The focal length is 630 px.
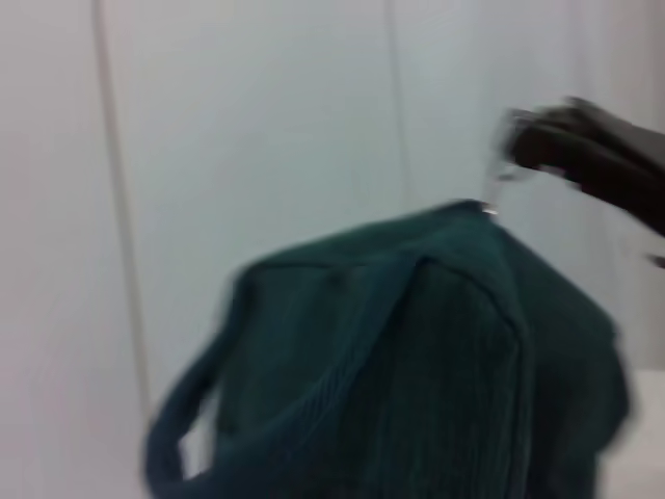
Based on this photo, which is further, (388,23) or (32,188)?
(388,23)

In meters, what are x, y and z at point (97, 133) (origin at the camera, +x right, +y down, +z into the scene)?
(-0.166, -0.087, 0.463)

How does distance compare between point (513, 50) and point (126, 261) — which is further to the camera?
point (513, 50)

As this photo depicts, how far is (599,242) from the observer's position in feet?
3.777

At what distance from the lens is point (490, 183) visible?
0.880 metres

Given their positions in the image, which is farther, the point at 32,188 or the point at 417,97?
the point at 417,97

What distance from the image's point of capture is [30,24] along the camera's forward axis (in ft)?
1.414

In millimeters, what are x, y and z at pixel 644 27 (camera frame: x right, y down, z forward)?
(710, -502, 1422)

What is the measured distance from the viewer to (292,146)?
60.7 centimetres

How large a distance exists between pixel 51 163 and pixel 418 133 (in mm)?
447

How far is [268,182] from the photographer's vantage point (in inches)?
22.96

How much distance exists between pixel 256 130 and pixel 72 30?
0.175 meters

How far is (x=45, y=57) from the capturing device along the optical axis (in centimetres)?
43.8

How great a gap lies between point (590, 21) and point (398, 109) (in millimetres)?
653

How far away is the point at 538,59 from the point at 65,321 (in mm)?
843

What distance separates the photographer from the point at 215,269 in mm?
536

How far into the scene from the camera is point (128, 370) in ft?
1.555
